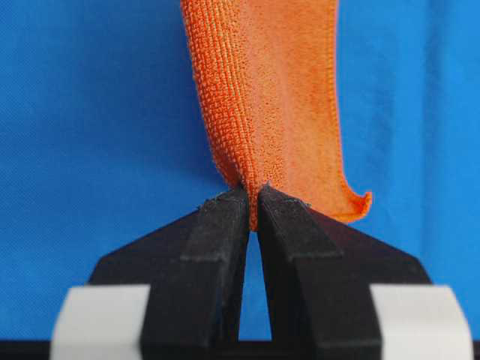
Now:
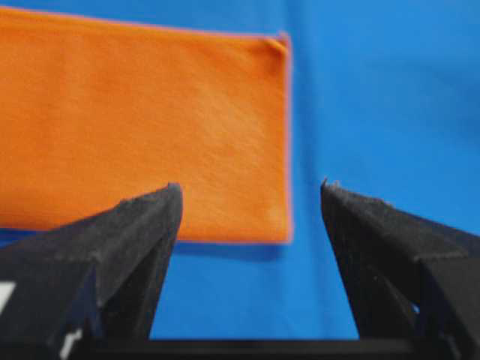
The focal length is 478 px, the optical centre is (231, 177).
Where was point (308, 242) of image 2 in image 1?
[417, 138]
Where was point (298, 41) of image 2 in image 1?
out of view
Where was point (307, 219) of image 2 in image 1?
[419, 113]
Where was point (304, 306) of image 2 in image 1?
[405, 204]
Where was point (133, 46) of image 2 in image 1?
out of view
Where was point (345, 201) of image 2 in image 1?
on the gripper
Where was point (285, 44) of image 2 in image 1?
out of view
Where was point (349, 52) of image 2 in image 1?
out of view
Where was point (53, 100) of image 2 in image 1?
out of view
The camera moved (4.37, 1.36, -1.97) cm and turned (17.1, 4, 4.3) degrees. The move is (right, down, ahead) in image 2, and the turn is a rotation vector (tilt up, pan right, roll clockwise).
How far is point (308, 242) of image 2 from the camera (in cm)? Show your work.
Same point in image 1: (417, 138)
Lens distortion: small
Corrected for the turn = (417, 138) rotated by (-17.1, -4, -4.3) degrees = (384, 269)
Disparity in x = 384 − 308 = 76 px
Pixels from centre = 384 − 231 = 153 px
Depth = (focal length × move right − pixels from centre × move ahead) ÷ disparity = (478 × 4.37 − 153 × (-1.97)) ÷ 76 = (2088.86 − (-301.41)) ÷ 76 = 2390.27 ÷ 76 = 31.5 cm
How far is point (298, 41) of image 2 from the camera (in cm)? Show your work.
Same point in image 1: out of view, so can't triangulate
Depth ≈ 35.5 cm
